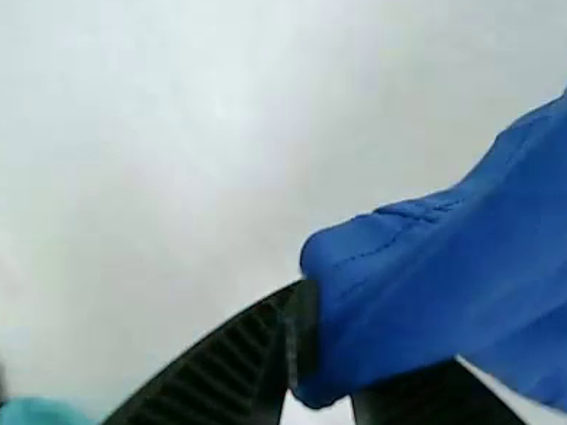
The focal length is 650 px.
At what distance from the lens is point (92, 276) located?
0.290 meters

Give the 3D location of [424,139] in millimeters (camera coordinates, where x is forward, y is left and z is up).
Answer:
(224, -49, 25)

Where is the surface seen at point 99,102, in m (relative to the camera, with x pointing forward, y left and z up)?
(0.286, 0.077, 0.046)

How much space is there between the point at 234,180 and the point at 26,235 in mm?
107

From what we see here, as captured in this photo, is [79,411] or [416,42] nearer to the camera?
[416,42]

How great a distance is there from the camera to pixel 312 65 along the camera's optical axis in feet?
0.794

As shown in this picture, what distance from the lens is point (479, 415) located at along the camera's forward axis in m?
0.094

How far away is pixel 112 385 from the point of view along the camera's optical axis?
0.943ft

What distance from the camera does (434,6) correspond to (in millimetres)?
222

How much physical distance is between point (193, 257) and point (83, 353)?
7.0 centimetres

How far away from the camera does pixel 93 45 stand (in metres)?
0.287

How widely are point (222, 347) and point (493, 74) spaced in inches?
5.75

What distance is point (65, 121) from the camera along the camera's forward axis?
0.965 feet

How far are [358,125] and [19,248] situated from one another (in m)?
0.168

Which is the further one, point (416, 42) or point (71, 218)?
point (71, 218)

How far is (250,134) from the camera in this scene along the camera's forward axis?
254 millimetres

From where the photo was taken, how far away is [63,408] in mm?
293

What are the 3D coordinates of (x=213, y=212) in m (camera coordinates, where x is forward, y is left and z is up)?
(0.263, 0.027, 0.000)

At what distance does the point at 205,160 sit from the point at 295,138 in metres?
0.040

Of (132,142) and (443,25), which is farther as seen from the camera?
(132,142)

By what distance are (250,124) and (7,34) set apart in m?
0.129
